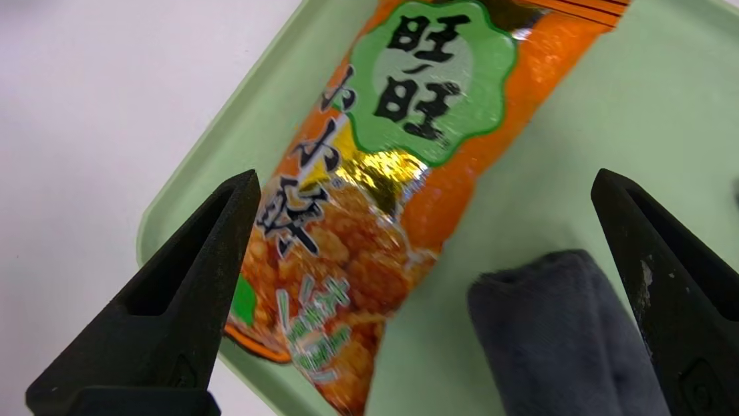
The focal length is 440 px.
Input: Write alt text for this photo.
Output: A robot gripper's two black fingers hover above a green tray holding an orange snack packet and a dark grey cloth.
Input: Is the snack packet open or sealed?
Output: It looks sealed
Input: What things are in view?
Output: An orange snack packet with Chinese text, a dark grey cloth item, a pale green tray, a white surface and two black gripper fingers, plus a bit of something dark at the right edge.
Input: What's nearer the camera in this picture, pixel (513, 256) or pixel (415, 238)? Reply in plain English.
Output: From the camera's viewpoint, the closer of pixel (513, 256) and pixel (415, 238) is pixel (415, 238).
